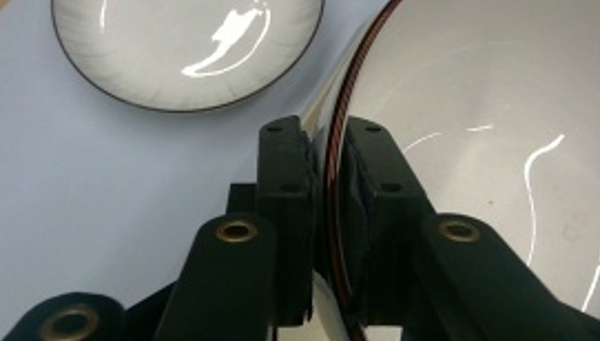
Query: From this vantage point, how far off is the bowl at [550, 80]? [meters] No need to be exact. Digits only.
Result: 0.13
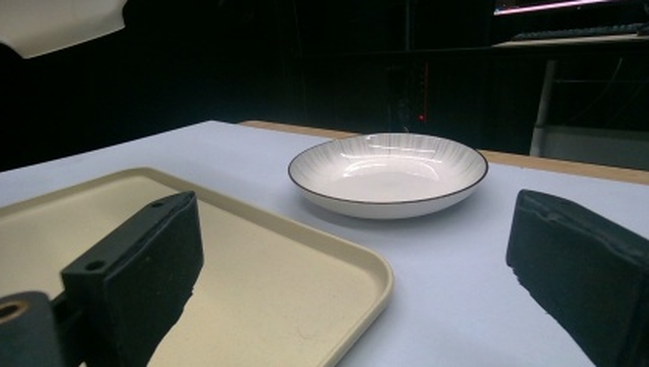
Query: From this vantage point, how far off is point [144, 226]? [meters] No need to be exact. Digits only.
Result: 0.07
